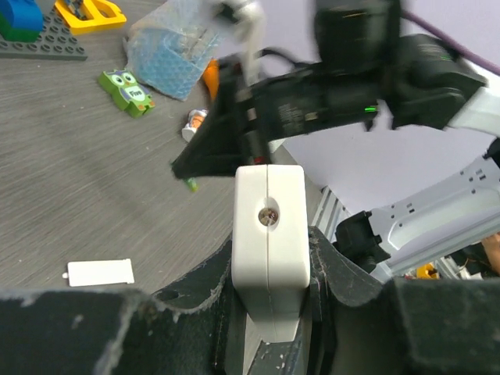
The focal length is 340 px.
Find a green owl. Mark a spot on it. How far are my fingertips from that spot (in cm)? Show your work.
Where the fingertips would meet: pixel (278, 230), depth ≈ 14.9 cm
Green owl: pixel (133, 99), depth ≈ 46.8 cm
Forward = object depth − fingertip depth = 46.8 − 14.9 = 31.9 cm
Right of the fingertips ≈ -21.0 cm
Down from the fingertips ≈ -14.2 cm
Distance = √(forward² + right² + down²) = √(31.9² + (-21.0)² + (-14.2)²) = 40.7 cm
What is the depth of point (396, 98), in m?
0.291
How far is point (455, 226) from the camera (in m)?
0.833
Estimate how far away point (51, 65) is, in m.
0.415
